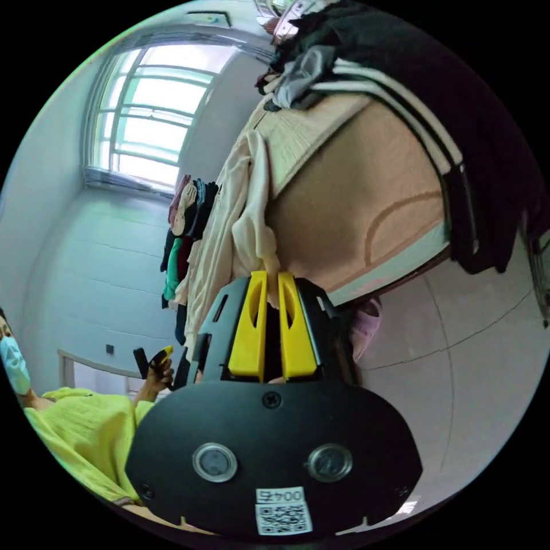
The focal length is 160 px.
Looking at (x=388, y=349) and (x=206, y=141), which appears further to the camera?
(x=206, y=141)

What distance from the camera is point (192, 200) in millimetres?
915

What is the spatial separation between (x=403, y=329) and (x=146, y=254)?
8.949 feet

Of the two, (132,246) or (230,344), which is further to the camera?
(132,246)

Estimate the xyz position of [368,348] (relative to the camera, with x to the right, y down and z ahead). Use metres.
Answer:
(0.376, 0.272, 0.532)

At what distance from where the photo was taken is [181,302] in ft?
2.73

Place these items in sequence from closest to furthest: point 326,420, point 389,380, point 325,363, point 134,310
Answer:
point 326,420, point 325,363, point 389,380, point 134,310

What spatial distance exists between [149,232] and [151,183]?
3.029 ft

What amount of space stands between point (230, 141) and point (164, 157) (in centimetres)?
113.2

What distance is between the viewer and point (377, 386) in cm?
45.7

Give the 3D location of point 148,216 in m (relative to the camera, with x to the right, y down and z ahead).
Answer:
(-2.038, -1.027, 2.056)

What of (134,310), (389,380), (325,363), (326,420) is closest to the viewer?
(326,420)

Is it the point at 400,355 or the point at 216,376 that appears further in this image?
the point at 400,355

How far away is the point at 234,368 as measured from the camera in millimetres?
60

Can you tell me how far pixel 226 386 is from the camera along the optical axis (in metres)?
0.05

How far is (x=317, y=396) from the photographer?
0.147 feet

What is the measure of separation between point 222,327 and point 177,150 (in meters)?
2.95

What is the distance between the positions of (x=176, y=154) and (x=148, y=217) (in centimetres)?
110.4

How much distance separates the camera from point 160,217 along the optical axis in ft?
7.15

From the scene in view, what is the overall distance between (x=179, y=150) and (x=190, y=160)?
267 mm

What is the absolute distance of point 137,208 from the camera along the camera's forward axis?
1967 millimetres

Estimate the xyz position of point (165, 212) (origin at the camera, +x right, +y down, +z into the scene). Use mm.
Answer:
(-1832, -1130, 2262)

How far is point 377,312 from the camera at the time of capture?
1.752ft
